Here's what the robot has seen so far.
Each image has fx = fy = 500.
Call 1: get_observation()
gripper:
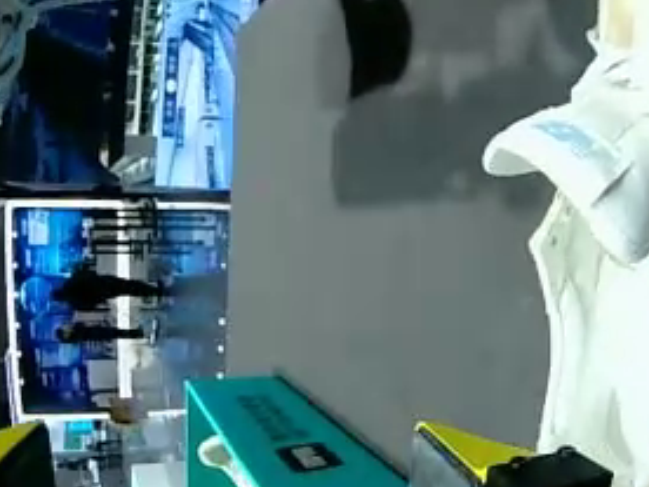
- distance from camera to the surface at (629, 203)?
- Looking through the camera, the surface at (629, 203) is about 5.2 inches away.
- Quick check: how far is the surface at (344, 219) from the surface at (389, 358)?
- The surface at (344, 219) and the surface at (389, 358) sit about 6.6 inches from each other.
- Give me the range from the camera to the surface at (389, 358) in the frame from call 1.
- The surface at (389, 358) in the frame from call 1 is at a depth of 19.1 inches.
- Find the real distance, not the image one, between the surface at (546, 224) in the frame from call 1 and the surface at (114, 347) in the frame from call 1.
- Measured in 3D, the distance from the surface at (546, 224) in the frame from call 1 to the surface at (114, 347) in the frame from call 1 is 231.0 inches.
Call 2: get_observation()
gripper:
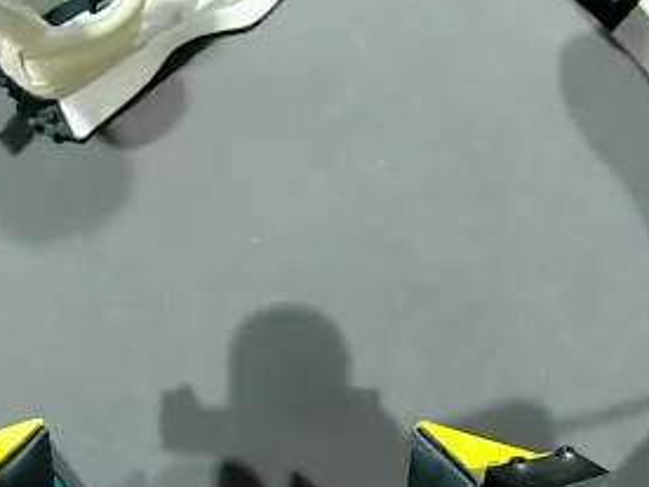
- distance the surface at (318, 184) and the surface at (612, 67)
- The 3D distance between the surface at (318, 184) and the surface at (612, 67) comes to 13.1 inches.
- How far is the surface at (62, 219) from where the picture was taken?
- The depth of the surface at (62, 219) is 11.7 inches.
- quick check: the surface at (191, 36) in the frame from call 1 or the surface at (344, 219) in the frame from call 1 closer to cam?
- Checking the surface at (191, 36) in the frame from call 1 against the surface at (344, 219) in the frame from call 1, the one with less depth is the surface at (344, 219) in the frame from call 1.
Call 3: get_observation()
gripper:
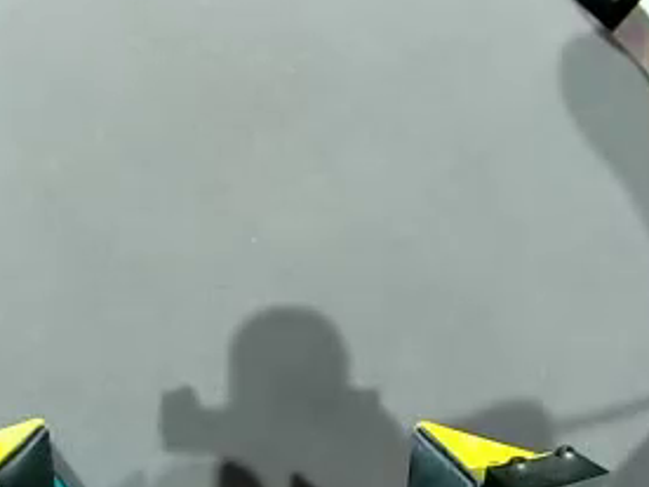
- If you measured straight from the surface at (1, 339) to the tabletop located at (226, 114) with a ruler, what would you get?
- Going straight from the surface at (1, 339) to the tabletop located at (226, 114) covers 8.6 inches.
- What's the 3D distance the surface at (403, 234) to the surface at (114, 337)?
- Taking depth into account, the surface at (403, 234) and the surface at (114, 337) are 7.7 inches apart.
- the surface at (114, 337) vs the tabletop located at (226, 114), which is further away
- Ranking the surface at (114, 337) and the tabletop located at (226, 114) by depth, the farther comes out as the tabletop located at (226, 114).
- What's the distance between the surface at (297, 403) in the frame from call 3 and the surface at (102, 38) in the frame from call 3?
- Straight-line distance, the surface at (297, 403) in the frame from call 3 to the surface at (102, 38) in the frame from call 3: 12.1 inches.
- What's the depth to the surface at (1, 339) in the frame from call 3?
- The depth of the surface at (1, 339) in the frame from call 3 is 10.5 inches.
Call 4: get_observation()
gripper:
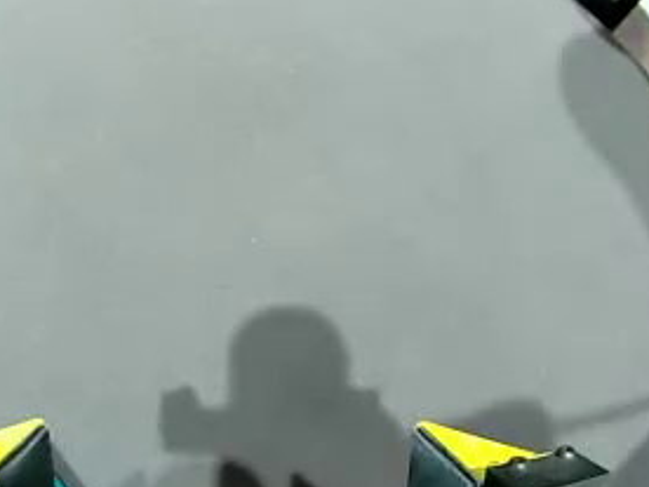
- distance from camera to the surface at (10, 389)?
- Looking through the camera, the surface at (10, 389) is about 10.2 inches away.
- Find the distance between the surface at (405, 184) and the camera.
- The surface at (405, 184) has a depth from the camera of 13.3 inches.
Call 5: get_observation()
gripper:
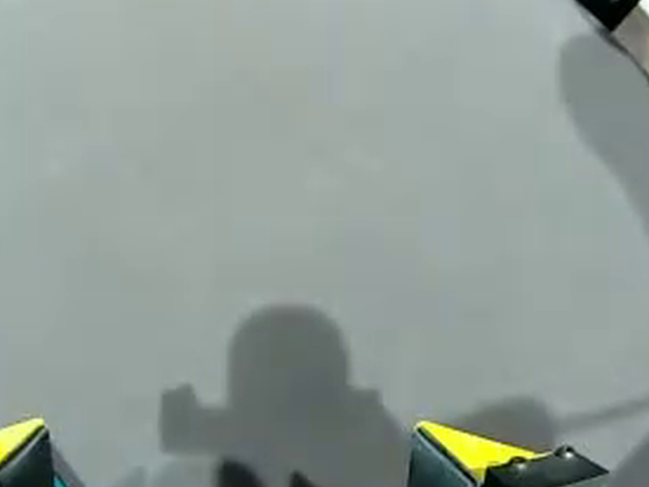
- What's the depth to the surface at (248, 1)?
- In camera coordinates, the surface at (248, 1) has a depth of 14.5 inches.
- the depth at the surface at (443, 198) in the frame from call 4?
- The camera sees the surface at (443, 198) in the frame from call 4 at a depth of 13.4 inches.
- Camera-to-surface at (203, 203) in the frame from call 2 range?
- Seen from the camera, the surface at (203, 203) in the frame from call 2 lies at a depth of 12.4 inches.
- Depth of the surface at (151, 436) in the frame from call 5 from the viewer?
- The surface at (151, 436) in the frame from call 5 has a depth from the camera of 10.5 inches.
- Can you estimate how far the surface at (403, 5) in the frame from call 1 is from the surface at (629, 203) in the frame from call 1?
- The direct distance between the surface at (629, 203) in the frame from call 1 and the surface at (403, 5) in the frame from call 1 works out to 15.5 inches.
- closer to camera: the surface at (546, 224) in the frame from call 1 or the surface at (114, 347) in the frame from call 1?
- Looking at the surface at (546, 224) in the frame from call 1 and the surface at (114, 347) in the frame from call 1, the camera sits closer to the surface at (546, 224) in the frame from call 1.
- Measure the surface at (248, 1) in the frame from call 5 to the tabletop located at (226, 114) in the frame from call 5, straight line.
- The estimated distance from the tabletop located at (226, 114) in the frame from call 5 to the surface at (248, 1) in the frame from call 5 is 4.4 inches.
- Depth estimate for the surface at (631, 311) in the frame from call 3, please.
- In camera coordinates, the surface at (631, 311) in the frame from call 3 has a depth of 13.3 inches.
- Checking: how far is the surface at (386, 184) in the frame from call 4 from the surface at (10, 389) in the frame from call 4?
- The distance separating the surface at (386, 184) in the frame from call 4 and the surface at (10, 389) in the frame from call 4 is roughly 11.2 inches.
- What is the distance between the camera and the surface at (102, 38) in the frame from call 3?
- The surface at (102, 38) in the frame from call 3 sits 13.4 inches from the camera.
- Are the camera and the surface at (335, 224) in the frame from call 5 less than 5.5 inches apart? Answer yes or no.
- No
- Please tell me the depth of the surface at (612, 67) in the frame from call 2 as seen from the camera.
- From the lens, the surface at (612, 67) in the frame from call 2 is about 16.2 inches away.
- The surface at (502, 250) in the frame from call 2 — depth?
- Along the camera's viewing axis, the surface at (502, 250) in the frame from call 2 is 13.2 inches out.
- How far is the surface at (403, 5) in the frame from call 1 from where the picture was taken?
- Measured from the camera, the surface at (403, 5) in the frame from call 1 is 18.0 inches away.
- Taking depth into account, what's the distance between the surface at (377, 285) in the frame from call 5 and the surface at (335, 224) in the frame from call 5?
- A straight line from the surface at (377, 285) in the frame from call 5 to the surface at (335, 224) in the frame from call 5 would be 1.9 inches long.
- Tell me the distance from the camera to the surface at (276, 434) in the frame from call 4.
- The distance between the lens and the surface at (276, 434) in the frame from call 4 is 11.0 inches.
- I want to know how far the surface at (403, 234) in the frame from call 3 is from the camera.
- The surface at (403, 234) in the frame from call 3 is at a depth of 12.9 inches.
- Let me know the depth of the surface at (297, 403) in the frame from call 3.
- Looking through the camera, the surface at (297, 403) in the frame from call 3 is about 11.3 inches away.
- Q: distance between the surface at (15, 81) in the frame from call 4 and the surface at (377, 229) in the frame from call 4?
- distance from the surface at (15, 81) in the frame from call 4 to the surface at (377, 229) in the frame from call 4 is roughly 11.7 inches
